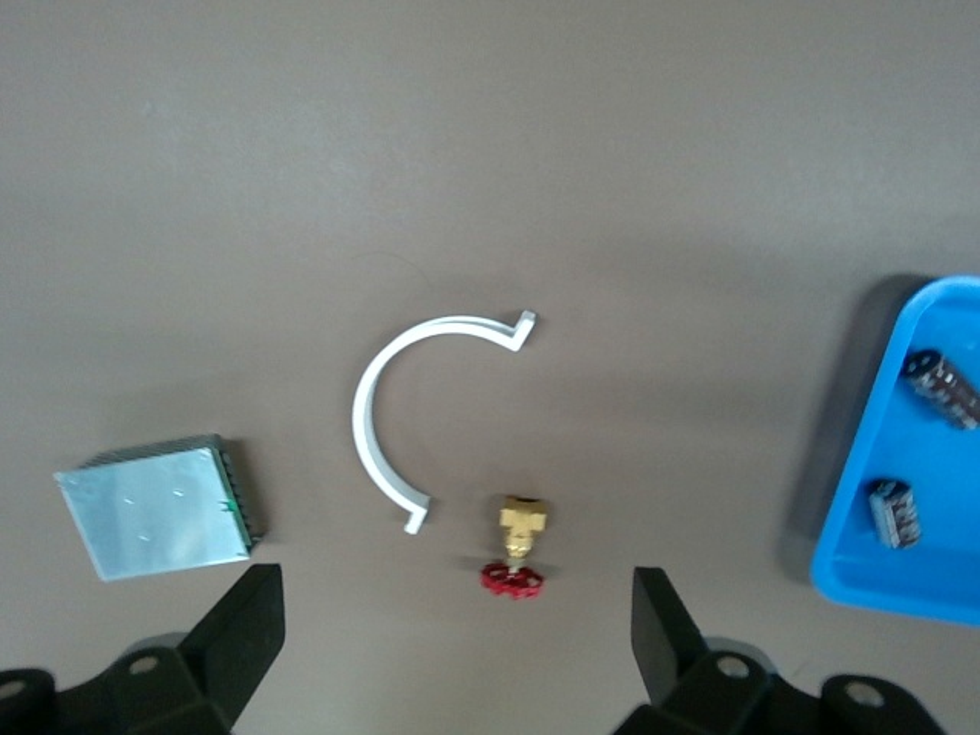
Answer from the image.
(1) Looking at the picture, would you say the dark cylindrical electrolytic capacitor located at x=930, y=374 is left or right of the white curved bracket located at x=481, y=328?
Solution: Right
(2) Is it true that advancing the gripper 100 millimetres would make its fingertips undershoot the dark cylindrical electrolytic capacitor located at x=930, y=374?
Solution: Yes
